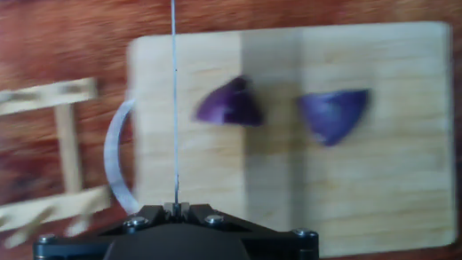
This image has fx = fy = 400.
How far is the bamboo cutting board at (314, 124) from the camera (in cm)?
41.8
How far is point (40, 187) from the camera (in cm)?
41.4
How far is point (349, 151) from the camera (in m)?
0.422
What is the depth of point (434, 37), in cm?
43.0
